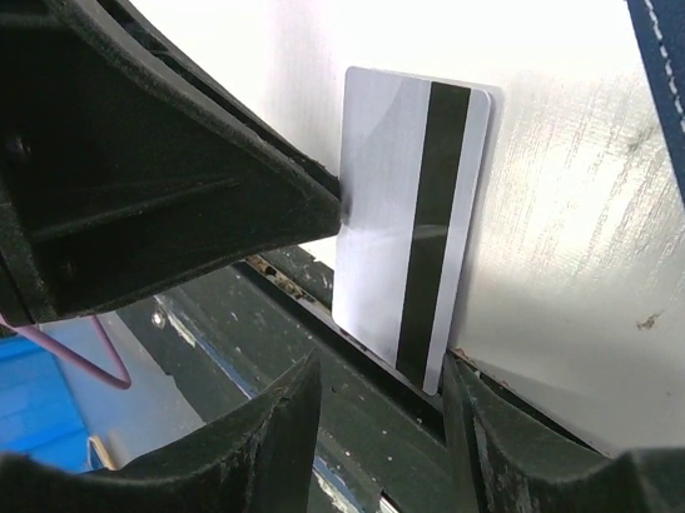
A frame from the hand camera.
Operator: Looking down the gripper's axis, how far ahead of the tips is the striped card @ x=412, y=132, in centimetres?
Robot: 3.7 cm in the pointing direction.
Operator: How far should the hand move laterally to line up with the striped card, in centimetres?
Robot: 1.0 cm to the right, approximately.
